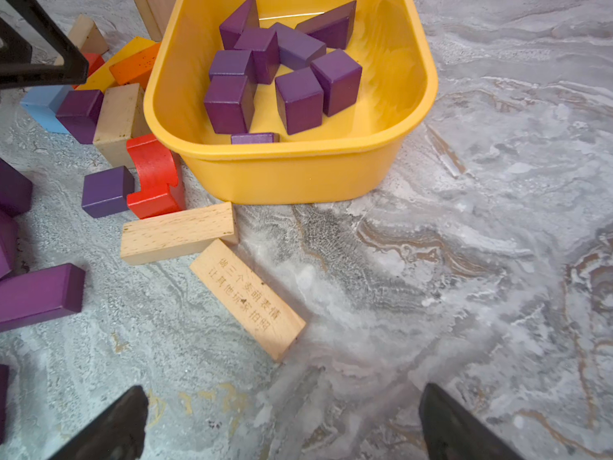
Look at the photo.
left or right: which way must the purple cube near x=80, y=113 be moved to line up with the gripper?
A: right B: left
A
Getting the yellow-orange storage bin near x=290, y=175 to the purple cube near x=80, y=113 means moving it which way on screen, right or left?
A: left B: right
A
Should the gripper move down or up in the image to line up with the yellow-orange storage bin near x=290, y=175?
A: down B: up
B
